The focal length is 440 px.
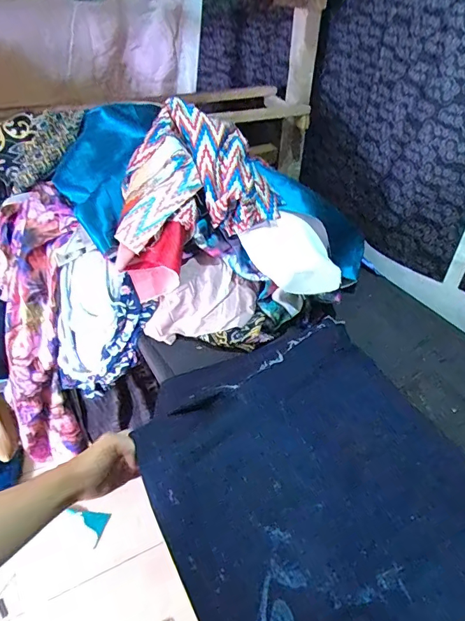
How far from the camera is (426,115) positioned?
0.829m

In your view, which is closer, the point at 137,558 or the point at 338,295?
the point at 338,295

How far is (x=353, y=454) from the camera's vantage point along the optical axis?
0.494 meters

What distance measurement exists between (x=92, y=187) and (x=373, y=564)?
25.03 inches

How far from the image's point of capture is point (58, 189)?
0.736 m

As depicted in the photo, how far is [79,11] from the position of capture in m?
0.987

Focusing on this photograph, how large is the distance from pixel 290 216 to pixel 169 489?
1.445 feet

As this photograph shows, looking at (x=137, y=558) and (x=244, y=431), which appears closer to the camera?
(x=244, y=431)

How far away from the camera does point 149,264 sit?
65.9 cm

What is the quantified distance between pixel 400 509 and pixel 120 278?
47.0 centimetres

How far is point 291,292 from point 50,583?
1.110 metres

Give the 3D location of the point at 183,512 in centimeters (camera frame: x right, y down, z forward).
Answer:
(-5.2, 21.5, 46.5)

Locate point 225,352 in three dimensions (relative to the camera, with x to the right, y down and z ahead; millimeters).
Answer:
(-10, 63, 651)

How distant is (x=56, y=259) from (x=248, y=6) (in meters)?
1.072

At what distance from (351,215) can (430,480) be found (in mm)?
722

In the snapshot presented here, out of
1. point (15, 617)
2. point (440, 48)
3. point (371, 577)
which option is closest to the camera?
point (371, 577)

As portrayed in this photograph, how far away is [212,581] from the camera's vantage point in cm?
43.2

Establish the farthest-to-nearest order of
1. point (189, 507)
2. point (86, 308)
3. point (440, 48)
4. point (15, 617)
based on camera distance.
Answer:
1. point (15, 617)
2. point (440, 48)
3. point (86, 308)
4. point (189, 507)

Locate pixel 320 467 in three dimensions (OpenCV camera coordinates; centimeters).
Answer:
(9.5, 17.1, 47.7)

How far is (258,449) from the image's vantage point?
19.12 inches

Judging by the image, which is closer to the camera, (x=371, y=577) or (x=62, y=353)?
(x=371, y=577)

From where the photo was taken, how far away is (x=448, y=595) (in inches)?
16.01

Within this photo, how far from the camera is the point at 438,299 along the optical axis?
93.0 centimetres
